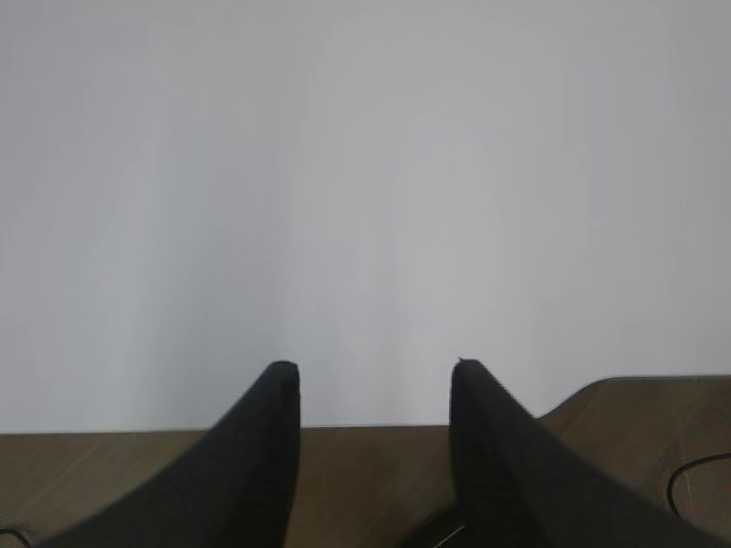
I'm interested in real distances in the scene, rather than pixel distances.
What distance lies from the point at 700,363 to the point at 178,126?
1.143ft

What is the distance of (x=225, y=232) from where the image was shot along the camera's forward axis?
1.140 ft

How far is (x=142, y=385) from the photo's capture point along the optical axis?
31.5 cm

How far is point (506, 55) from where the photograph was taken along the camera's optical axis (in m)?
0.395

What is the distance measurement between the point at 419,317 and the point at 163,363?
148 mm

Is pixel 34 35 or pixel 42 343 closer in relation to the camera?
pixel 42 343

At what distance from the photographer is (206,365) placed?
31.9 cm

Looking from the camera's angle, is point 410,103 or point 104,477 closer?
point 104,477

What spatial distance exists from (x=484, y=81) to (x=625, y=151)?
10.3 centimetres

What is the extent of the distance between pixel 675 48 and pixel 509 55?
0.379 feet

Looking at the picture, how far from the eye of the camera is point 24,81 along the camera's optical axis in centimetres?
38.3

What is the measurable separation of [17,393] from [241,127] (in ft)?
0.670

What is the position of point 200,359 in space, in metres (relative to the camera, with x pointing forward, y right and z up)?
(0.320, -0.094, -0.059)

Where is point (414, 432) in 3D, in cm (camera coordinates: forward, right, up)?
(31.3, 2.7, -9.8)

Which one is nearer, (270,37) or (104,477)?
(104,477)

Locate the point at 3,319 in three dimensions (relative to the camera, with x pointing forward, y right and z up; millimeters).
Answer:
(327, -209, -37)

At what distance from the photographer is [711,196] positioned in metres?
0.355

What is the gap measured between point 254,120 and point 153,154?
0.224ft

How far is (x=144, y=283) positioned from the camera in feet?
1.102

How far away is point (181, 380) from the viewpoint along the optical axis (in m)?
0.316

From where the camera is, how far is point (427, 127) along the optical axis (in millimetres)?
374
